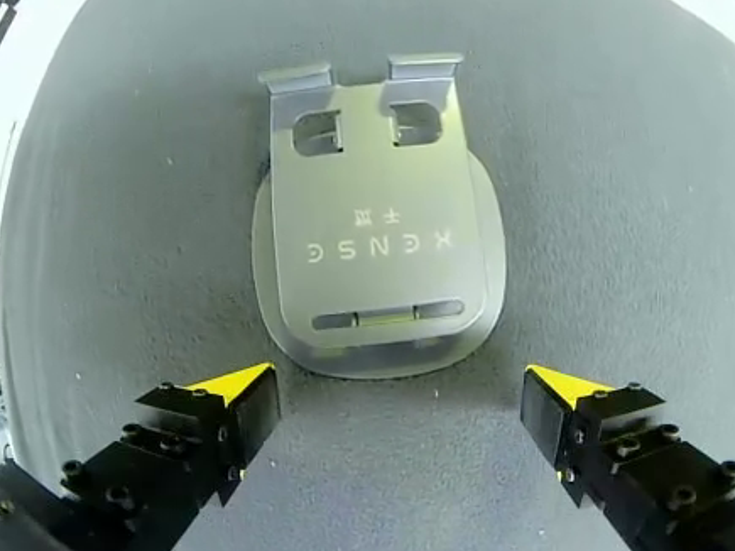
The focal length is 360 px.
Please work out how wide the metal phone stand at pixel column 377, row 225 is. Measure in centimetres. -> 8.4 cm.
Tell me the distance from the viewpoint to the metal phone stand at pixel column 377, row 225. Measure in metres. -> 0.098 m.
